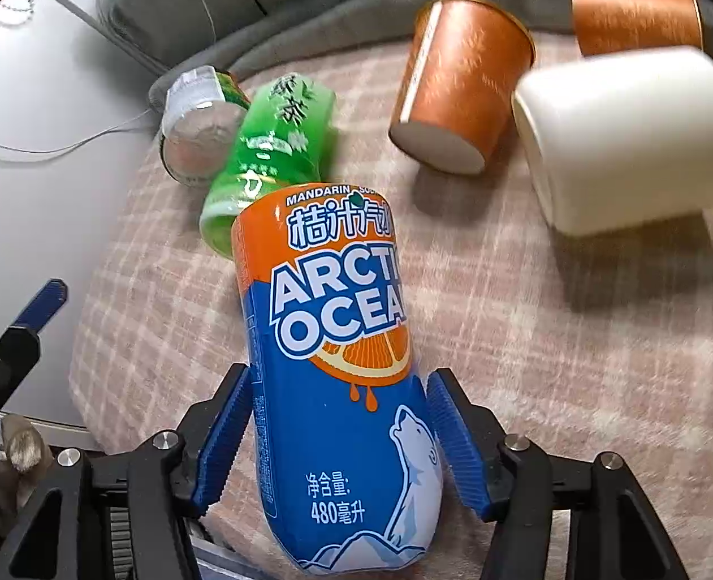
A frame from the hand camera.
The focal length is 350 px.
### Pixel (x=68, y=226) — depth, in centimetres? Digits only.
38.5

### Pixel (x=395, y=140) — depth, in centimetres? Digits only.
16.9

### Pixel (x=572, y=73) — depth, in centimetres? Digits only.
9.2

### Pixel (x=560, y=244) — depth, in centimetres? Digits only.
14.3

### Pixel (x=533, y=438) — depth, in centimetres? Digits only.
12.1

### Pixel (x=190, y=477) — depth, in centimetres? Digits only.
6.4

